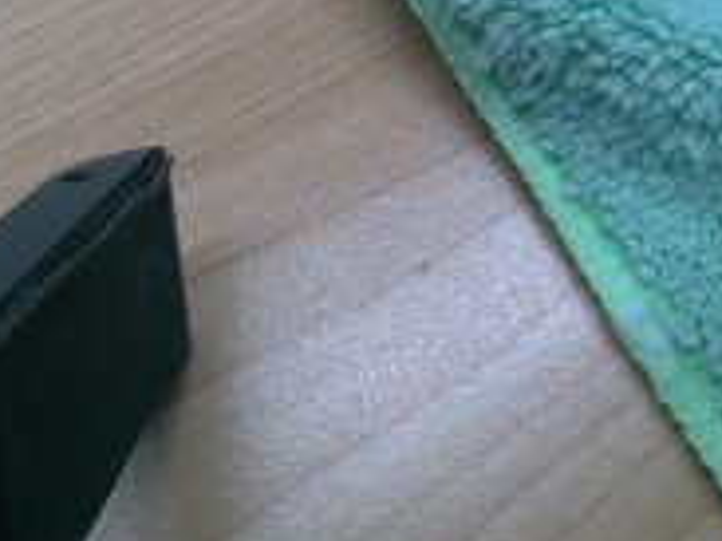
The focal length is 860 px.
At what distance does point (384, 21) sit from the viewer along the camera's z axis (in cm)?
12.0

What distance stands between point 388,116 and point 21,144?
0.048m

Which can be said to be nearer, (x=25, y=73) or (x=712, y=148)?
(x=712, y=148)

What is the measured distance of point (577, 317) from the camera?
3.93 inches

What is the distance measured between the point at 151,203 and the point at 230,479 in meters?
0.033

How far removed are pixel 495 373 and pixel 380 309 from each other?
16 mm

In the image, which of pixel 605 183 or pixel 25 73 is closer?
pixel 605 183

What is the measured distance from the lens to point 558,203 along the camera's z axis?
98 mm

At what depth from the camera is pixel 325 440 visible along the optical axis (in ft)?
0.329

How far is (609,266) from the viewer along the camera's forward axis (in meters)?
0.095

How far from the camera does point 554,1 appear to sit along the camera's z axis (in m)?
0.098

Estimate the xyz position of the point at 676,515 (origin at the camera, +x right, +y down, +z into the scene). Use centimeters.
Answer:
(3.5, 2.7, 9.3)

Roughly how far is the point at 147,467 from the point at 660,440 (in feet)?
0.189

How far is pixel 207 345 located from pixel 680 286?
0.056m

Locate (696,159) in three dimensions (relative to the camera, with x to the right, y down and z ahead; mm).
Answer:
(39, -13, 94)

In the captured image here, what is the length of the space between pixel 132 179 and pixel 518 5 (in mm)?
48

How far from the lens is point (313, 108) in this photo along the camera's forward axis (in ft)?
0.380

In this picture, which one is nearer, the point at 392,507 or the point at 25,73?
the point at 392,507

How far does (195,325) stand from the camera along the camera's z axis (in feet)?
0.350

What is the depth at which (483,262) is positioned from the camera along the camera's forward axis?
10.6 cm

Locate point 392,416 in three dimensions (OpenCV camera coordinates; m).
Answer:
(0.004, 0.017, 0.100)
